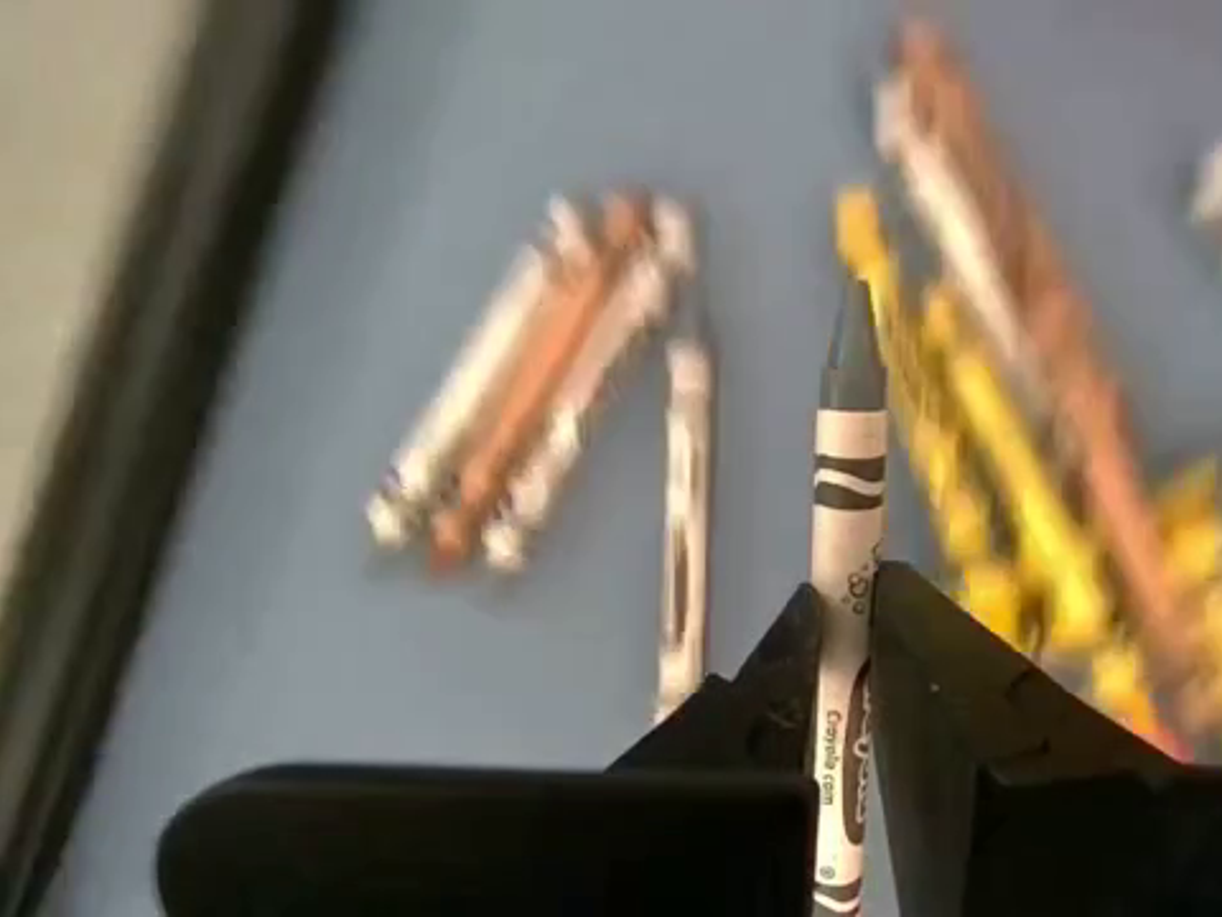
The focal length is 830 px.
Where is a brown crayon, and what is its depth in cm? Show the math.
Pixel: (581, 289)
Edges: (437, 564), (630, 197)
Size in the image = √((630 - 437)² + (564 - 197)²) = 415 px
Real size ≈ 8.5 cm
Depth = focal length × real size / size in the image = 830 × 8.5 / 415 = 17.0 cm
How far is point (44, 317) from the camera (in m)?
0.184
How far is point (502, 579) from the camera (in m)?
0.175
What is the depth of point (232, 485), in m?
0.183
